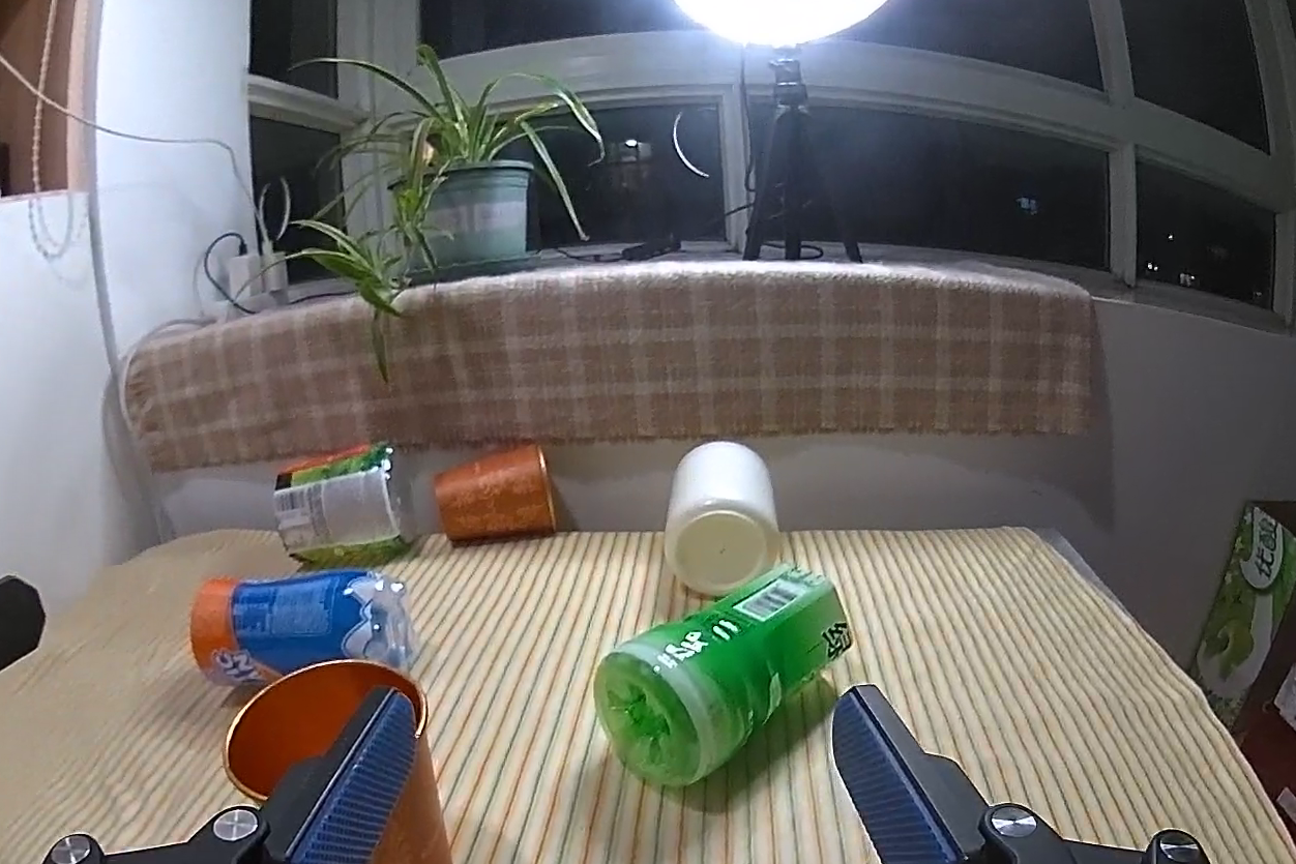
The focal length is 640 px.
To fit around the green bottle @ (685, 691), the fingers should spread 0.056 m.
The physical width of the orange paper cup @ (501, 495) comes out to 0.084 m.
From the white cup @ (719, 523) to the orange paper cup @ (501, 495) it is 0.173 m.
